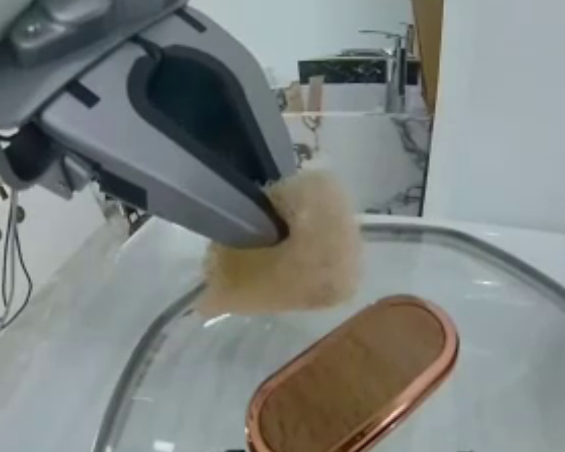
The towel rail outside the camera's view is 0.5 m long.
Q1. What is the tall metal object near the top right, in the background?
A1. It is a silver faucet.

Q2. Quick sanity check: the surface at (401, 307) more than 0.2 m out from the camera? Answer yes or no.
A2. No.

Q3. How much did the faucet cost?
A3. The photo can't show its price.

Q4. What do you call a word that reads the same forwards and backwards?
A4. A word that reads the same in both directions is called a palindrome.

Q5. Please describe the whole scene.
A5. A grey gripper is holding a fuzzy tan piece of material above a clear glass surface with a grey rim. Below it is an oval brown object with a shiny copper-coloured edge. In the background there are white walls, a marble-patterned surface and a metal tap.

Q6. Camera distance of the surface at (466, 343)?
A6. 0.169 m.

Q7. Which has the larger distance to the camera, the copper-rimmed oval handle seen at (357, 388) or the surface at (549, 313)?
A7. The surface at (549, 313).

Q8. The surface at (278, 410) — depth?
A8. 0.078 m.

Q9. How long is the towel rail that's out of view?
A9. 0.5 m.

